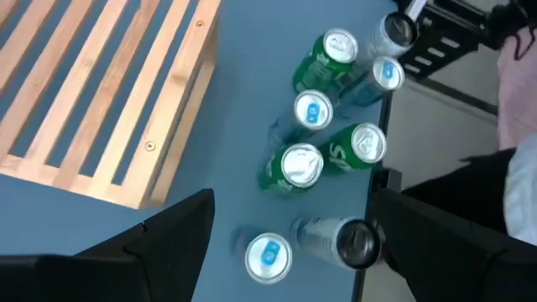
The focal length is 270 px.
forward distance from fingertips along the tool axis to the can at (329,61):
31.7 centimetres.
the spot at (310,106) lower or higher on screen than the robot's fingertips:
Higher.
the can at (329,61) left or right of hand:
Right.
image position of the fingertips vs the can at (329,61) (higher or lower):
Lower.
